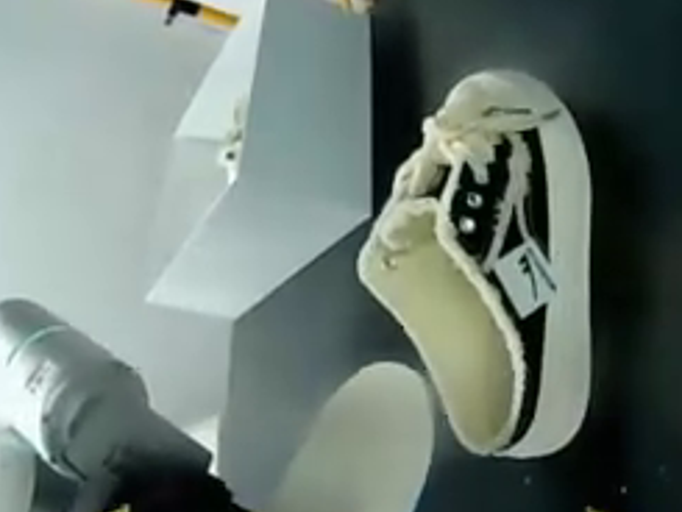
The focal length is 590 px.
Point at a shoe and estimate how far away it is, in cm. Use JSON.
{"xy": [474, 257], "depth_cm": 29.5}
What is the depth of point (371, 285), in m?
0.349
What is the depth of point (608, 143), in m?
0.331
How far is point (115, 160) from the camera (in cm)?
163.9
